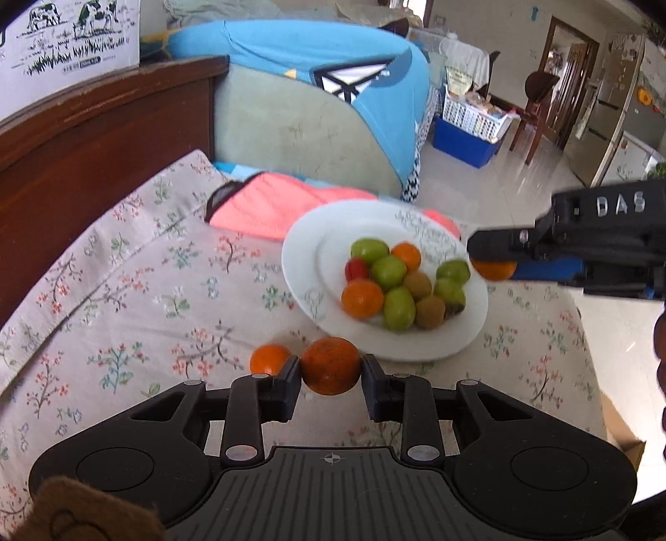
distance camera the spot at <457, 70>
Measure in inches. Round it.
The depth is 50 inches.
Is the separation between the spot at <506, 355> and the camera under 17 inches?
Yes.
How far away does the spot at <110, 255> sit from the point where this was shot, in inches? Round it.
The depth is 10 inches.
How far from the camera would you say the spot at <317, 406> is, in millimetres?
199 millimetres or so.
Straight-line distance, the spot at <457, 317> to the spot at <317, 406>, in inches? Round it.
Looks like 6 inches.
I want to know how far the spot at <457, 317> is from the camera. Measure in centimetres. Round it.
Maybe 26 centimetres.
